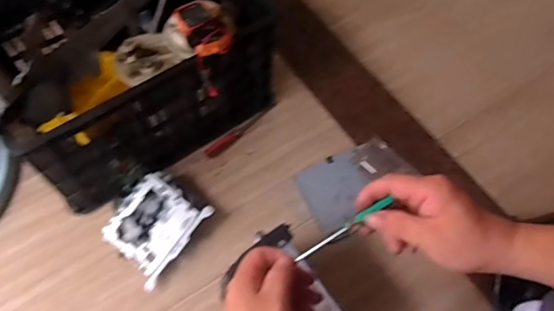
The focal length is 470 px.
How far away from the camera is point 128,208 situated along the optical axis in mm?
872

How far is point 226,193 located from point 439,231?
0.588 m

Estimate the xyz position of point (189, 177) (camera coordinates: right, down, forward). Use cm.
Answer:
(-17.9, 4.4, 95.5)

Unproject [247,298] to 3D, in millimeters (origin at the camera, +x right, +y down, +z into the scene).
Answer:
(-27, 125, 427)

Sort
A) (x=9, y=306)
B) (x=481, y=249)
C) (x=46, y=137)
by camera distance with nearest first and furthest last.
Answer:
(x=481, y=249) < (x=46, y=137) < (x=9, y=306)

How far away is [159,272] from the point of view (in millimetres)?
850

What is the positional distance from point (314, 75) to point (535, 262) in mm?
698

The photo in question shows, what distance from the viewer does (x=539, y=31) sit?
4.676 feet

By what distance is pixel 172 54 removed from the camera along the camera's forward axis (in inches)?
31.74

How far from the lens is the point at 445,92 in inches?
52.84

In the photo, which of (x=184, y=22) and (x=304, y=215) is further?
(x=304, y=215)

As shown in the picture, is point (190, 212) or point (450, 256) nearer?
point (450, 256)

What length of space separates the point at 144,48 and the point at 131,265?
1.274 feet

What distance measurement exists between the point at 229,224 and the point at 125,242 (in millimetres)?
194

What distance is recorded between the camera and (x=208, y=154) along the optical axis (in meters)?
0.995

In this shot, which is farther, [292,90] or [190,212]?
[292,90]

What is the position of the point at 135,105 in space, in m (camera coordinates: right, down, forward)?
(-0.235, -0.084, 0.762)

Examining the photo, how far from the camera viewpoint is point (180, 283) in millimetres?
856

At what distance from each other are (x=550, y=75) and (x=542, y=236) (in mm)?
1128

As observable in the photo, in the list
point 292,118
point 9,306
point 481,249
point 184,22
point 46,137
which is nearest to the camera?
point 481,249

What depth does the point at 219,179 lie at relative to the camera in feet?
3.165

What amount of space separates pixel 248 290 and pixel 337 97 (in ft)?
2.201

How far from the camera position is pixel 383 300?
2.839ft
